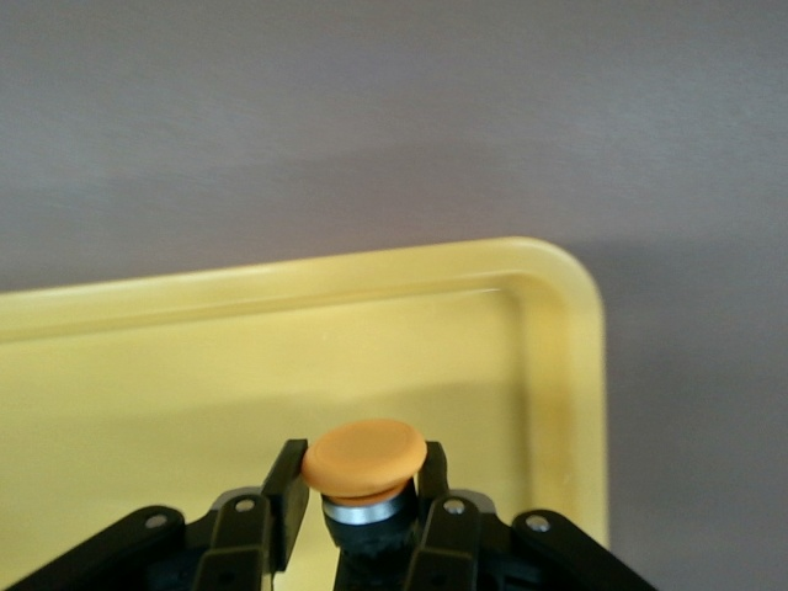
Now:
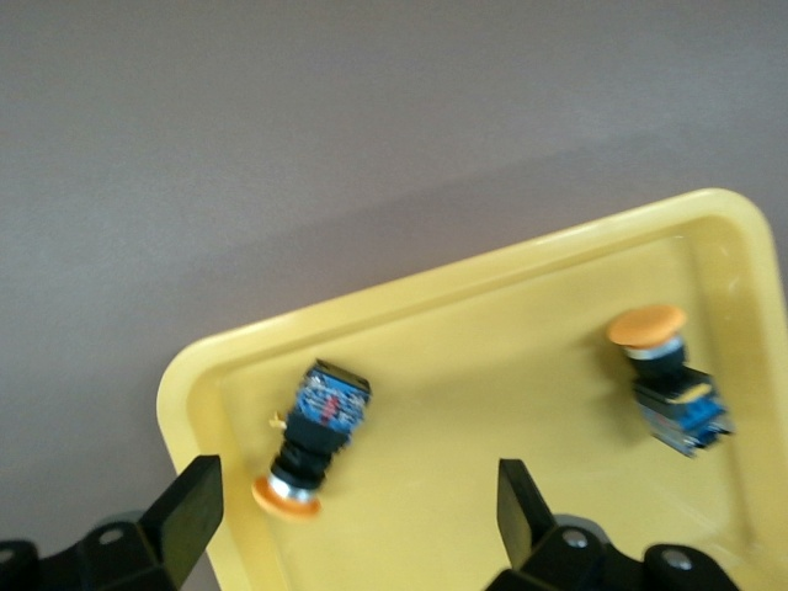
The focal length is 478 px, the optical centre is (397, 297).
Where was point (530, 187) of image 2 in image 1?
[310, 191]
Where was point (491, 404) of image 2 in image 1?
[225, 453]
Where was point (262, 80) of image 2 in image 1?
out of view
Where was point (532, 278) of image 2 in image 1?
[297, 309]
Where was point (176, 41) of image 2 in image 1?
out of view
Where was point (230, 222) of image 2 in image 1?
out of view
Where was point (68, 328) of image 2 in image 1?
out of view
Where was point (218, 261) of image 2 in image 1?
out of view
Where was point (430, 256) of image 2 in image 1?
[164, 257]
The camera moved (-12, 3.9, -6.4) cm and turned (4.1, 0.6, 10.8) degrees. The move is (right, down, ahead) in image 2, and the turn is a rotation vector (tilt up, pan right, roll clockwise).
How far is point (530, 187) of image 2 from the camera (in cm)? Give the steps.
Match in image 1: (310, 191)
Lens distortion: small
With the camera's turn undone = (310, 191) rotated by (-4.1, -0.6, -10.8) degrees = (291, 244)
Disparity in x = 291 − 530 = -239 px
Pixels from centre = 291 − 397 = -106 px
Depth = (focal length × move right − pixels from centre × move ahead) ÷ disparity = (478 × (-12) − (-106) × (-6.4)) ÷ (-239) = (-5736 − 678.4) ÷ (-239) = -6414.4 ÷ (-239) = 26.8 cm
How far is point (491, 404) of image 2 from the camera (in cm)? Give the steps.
Match in image 1: (225, 453)
Lens distortion: small
With the camera's turn undone = (225, 453) rotated by (-4.1, -0.6, -10.8) degrees = (251, 524)
Disparity in x = 251 − 491 = -240 px
Pixels from centre = 251 − 397 = -146 px
Depth = (focal length × move right − pixels from centre × move ahead) ÷ disparity = (478 × (-12) − (-146) × (-6.4)) ÷ (-240) = (-5736 − 934.4) ÷ (-240) = -6670.4 ÷ (-240) = 27.8 cm
